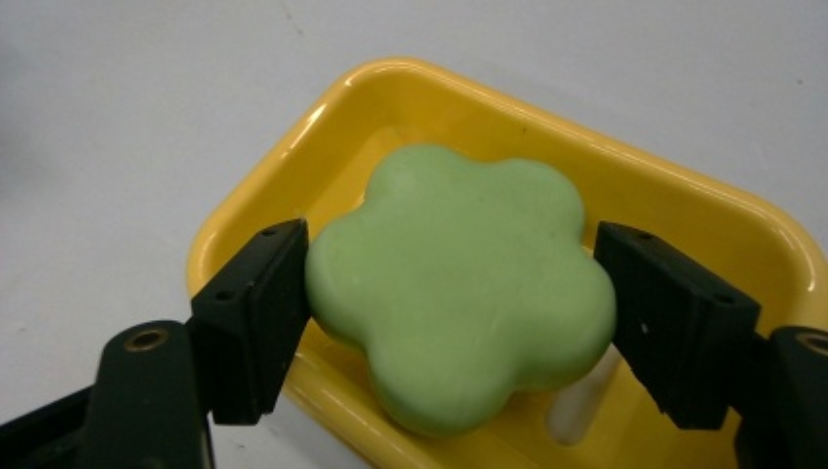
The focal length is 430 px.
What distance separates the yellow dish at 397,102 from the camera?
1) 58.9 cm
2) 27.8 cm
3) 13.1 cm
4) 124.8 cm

3)

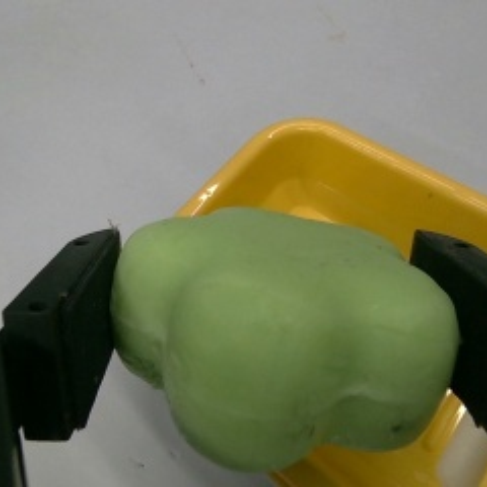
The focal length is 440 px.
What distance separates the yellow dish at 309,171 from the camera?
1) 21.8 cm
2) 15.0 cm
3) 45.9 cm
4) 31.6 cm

2)

